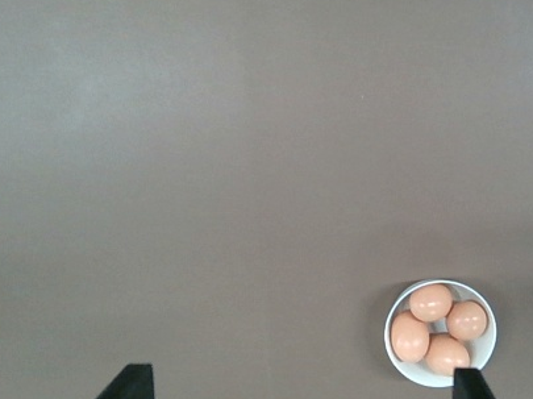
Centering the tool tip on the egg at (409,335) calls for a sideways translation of nine centimetres right.
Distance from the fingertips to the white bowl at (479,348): forty-three centimetres.
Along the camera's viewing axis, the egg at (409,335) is fifty-four centimetres out.
